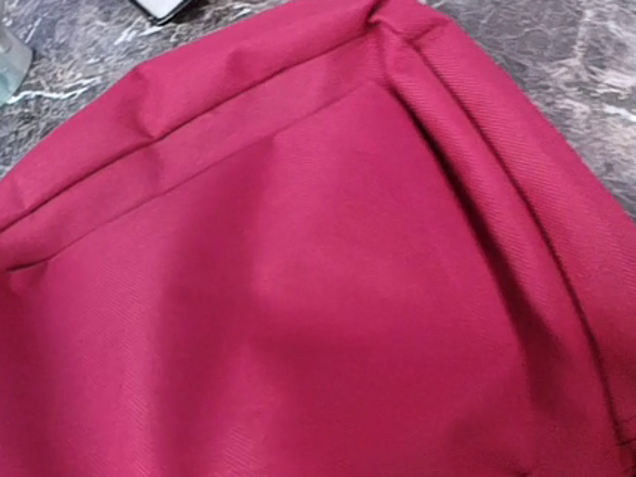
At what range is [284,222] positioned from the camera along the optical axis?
0.593 ft

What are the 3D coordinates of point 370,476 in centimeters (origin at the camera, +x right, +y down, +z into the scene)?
(1.5, 6.1, 12.1)

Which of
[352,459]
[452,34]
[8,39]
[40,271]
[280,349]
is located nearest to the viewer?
[352,459]

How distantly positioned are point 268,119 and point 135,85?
0.066 m

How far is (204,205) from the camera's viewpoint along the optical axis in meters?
0.196

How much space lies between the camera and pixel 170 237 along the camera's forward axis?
0.192 meters

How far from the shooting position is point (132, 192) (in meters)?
0.212

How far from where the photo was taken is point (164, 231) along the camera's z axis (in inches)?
7.69

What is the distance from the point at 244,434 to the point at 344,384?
1.26 inches

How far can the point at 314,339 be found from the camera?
0.153 metres

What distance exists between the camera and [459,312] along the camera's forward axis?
0.149 m

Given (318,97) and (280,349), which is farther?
(318,97)

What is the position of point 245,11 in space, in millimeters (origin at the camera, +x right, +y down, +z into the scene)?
(-42, -143, 297)

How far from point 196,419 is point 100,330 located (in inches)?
2.50

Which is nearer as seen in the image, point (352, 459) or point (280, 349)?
point (352, 459)

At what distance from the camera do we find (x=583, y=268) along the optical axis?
14.6cm

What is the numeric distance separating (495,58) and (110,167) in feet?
0.612

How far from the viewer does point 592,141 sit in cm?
19.7

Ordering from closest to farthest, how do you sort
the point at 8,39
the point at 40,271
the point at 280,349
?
the point at 280,349
the point at 40,271
the point at 8,39

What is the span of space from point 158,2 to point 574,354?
1.041ft

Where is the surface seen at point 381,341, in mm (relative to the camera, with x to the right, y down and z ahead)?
(19, 30, 148)

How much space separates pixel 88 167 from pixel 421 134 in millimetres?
145

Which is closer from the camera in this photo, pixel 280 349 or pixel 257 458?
pixel 257 458
